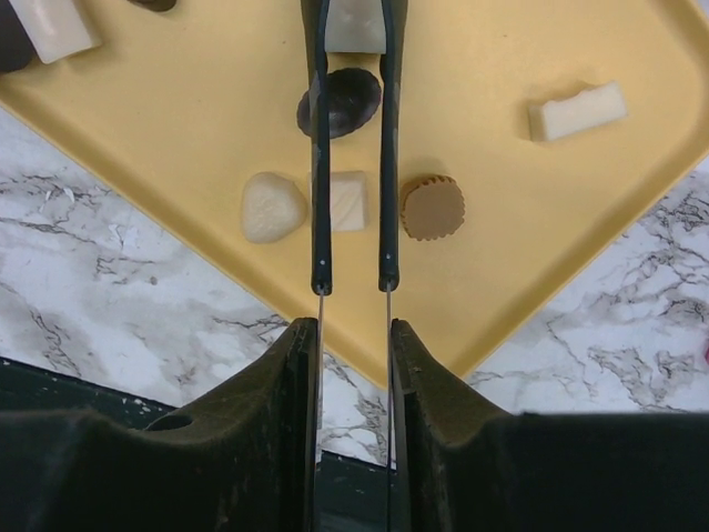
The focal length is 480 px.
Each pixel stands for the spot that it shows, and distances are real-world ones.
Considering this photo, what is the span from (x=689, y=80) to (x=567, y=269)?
0.329 ft

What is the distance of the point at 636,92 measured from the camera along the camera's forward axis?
0.696 feet

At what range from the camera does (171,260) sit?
0.24 m

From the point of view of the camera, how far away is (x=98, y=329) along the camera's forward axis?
0.25 metres

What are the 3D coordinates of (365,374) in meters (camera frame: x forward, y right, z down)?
(0.252, 0.006, 0.057)

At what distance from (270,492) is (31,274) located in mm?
221

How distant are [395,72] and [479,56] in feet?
0.22

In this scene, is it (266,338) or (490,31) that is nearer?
(490,31)

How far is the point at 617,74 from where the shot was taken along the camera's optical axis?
210 mm

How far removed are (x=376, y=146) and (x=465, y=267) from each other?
75 millimetres

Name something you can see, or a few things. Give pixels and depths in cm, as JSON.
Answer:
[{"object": "cream square", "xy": [348, 201], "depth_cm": 21.4}, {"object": "tray", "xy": [520, 199], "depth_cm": 22.9}]

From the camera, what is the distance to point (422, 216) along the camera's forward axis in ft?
0.70

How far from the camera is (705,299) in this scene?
0.26 metres

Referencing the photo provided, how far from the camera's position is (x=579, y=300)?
0.25m

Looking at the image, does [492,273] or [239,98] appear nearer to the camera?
[239,98]

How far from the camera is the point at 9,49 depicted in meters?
0.19

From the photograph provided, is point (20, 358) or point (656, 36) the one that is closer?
point (656, 36)

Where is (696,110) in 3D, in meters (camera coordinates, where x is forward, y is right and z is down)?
(0.214, 0.158, -0.072)
